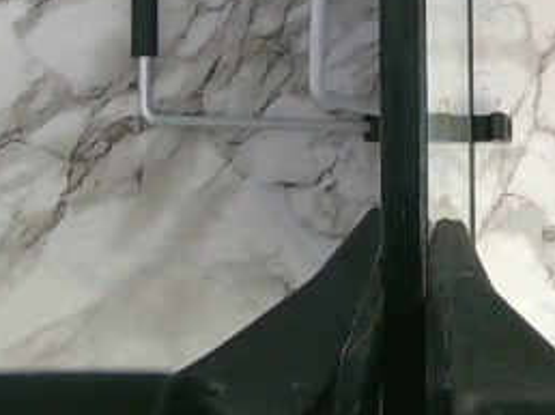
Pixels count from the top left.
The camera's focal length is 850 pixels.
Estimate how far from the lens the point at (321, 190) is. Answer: 0.38 m
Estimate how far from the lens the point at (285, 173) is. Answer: 0.38 m
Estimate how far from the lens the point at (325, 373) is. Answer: 0.08 m
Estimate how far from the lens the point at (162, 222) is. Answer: 0.36 m
